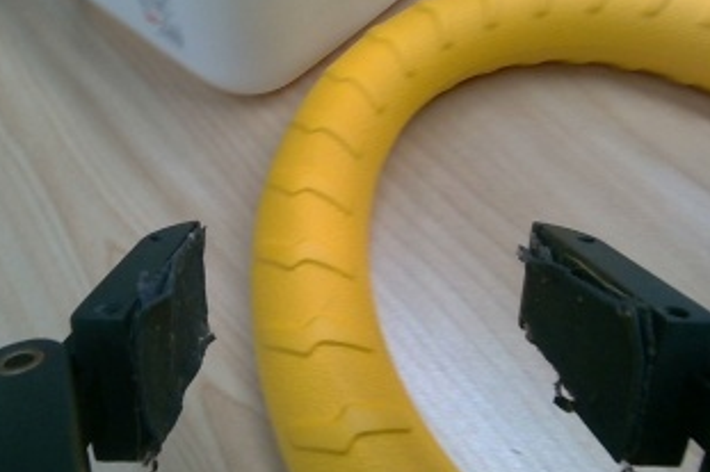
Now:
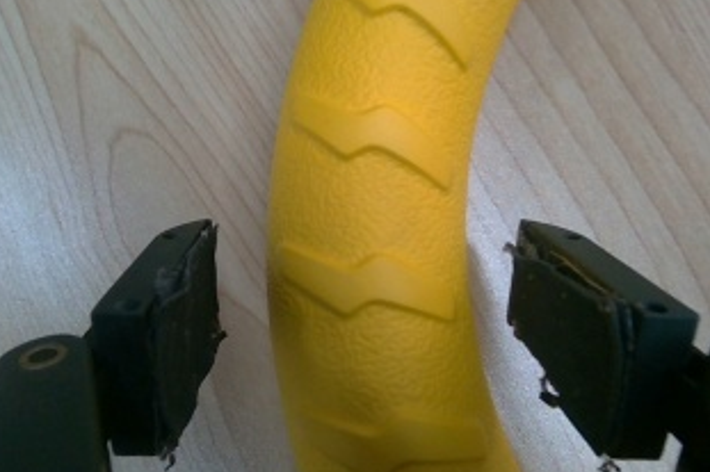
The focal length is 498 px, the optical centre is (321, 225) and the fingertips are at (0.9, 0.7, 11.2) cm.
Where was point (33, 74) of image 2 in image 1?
[79, 273]
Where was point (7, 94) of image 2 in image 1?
[62, 288]
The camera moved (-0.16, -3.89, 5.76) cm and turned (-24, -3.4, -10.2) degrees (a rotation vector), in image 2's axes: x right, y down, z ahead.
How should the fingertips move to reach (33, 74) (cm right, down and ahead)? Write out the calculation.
Match in image 1: (79, 273)
Lens distortion: small
With the camera's turn undone = (79, 273) rotated by (24, 3.4, 10.2) degrees = (114, 17)
Shift in x = 114 - 33 = 81 px
Pixels from centre = 114 - 321 = -207 px
Depth = (focal length * move right - pixels from centre * move ahead) / shift = (498 * (-0.16) - (-207) * 5.76) / 81 = (-79.68 - (-1192.32)) / 81 = 1112.64 / 81 = 13.7 cm
Right of the camera = (x - centre x) * depth / focal length = (33 - 321) * 13.7 / 498 = -7.9 cm
Down from the camera = (y - centre y) * depth / focal length = (74 - 225) * 13.7 / 498 = -4.2 cm
Offset = (right, down, depth) - fingertips = (-7.9, -4.2, 13.7) - (0.9, 0.7, 11.2) = (-8.8, -4.9, 2.5) cm
Would the fingertips close on that exact spot? no
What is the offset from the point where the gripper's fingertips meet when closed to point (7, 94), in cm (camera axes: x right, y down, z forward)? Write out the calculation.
Match in image 1: (62, 288)
Lens distortion: small
With the camera's turn undone = (62, 288) rotated by (24, 3.4, 10.2) degrees = (98, 30)
Shift in x = 98 - 7 = 91 px
Pixels from centre = 98 - 321 = -223 px
Depth = (focal length * move right - pixels from centre * move ahead) / shift = (498 * (-0.16) - (-223) * 5.76) / 91 = (-79.68 - (-1284.48)) / 91 = 1204.8 / 91 = 13.2 cm
Right of the camera = (x - centre x) * depth / focal length = (7 - 321) * 13.2 / 498 = -8.3 cm
Down from the camera = (y - centre y) * depth / focal length = (94 - 225) * 13.2 / 498 = -3.5 cm
Offset = (right, down, depth) - fingertips = (-8.3, -3.5, 13.2) - (0.9, 0.7, 11.2) = (-9.2, -4.2, 2.0) cm
Would the fingertips close on that exact spot? no
